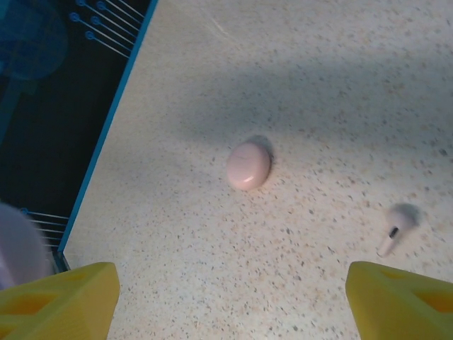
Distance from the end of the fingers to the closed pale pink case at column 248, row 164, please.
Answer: 180 mm.
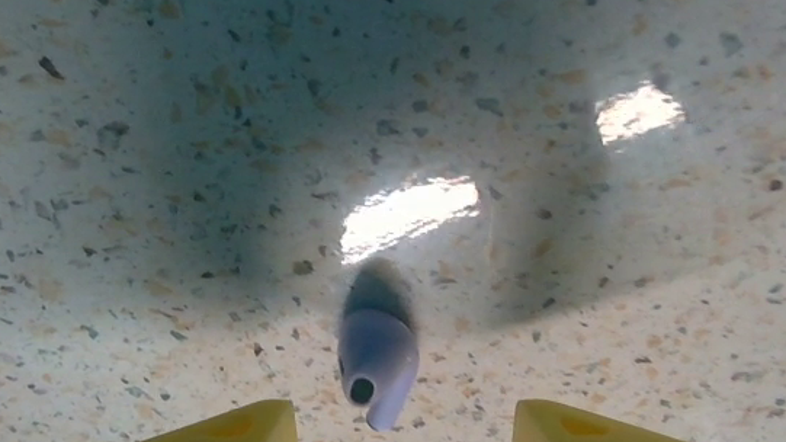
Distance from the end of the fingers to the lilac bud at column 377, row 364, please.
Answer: 11 mm.
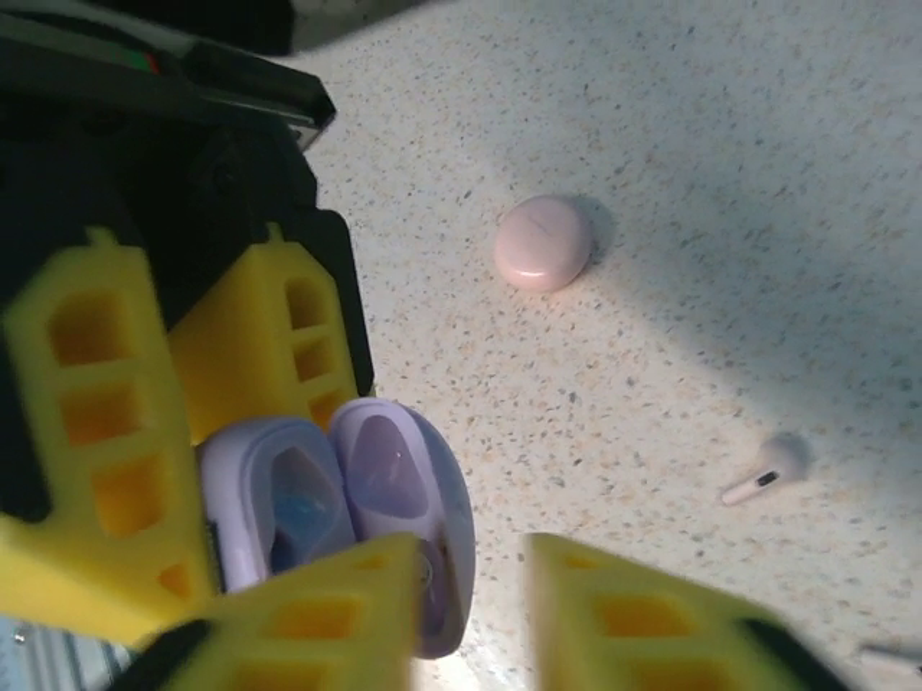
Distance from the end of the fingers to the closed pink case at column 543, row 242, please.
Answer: 198 mm.
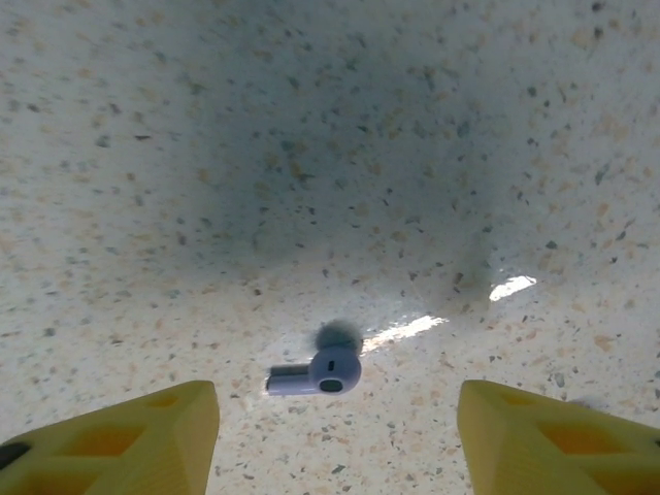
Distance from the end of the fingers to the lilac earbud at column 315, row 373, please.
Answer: 24 mm.
